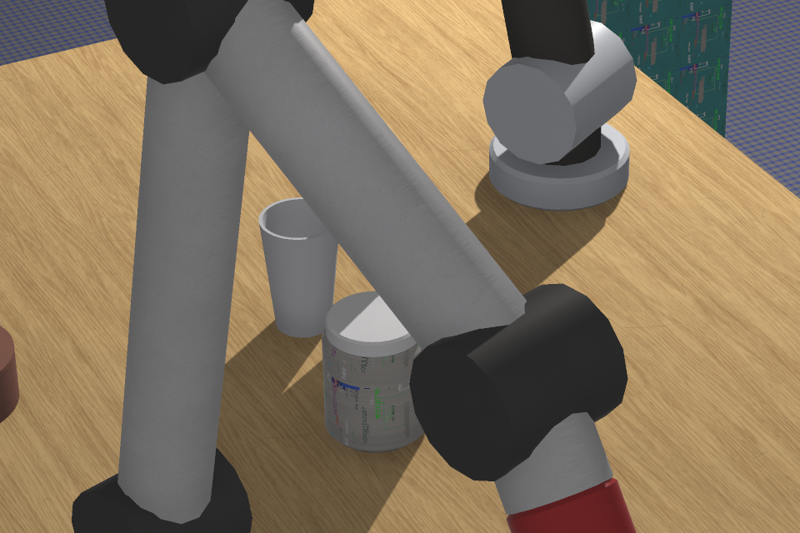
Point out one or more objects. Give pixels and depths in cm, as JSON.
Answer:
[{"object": "jar", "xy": [368, 376], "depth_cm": 216.7}]

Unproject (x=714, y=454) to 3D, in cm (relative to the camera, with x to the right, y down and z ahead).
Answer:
(25.4, 15.1, 220.4)

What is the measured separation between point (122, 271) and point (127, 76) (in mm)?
371

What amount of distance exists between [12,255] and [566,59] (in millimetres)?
532

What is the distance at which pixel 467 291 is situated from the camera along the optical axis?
1.563 meters

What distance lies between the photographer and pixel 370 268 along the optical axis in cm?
158.1

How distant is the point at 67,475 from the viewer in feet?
7.198

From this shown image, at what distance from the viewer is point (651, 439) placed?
2223mm

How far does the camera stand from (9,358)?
7.389 feet

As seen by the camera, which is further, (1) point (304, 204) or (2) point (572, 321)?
(1) point (304, 204)

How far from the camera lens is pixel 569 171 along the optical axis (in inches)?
99.29

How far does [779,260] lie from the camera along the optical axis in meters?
2.451

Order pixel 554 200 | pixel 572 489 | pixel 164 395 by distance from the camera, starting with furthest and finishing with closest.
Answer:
pixel 554 200 → pixel 164 395 → pixel 572 489

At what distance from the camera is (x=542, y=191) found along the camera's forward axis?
2.517 m

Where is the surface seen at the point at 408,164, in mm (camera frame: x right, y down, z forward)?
(5, -59, 1587)

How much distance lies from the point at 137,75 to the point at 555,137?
499 millimetres

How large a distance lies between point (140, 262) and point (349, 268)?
0.721 m

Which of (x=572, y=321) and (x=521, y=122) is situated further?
(x=521, y=122)
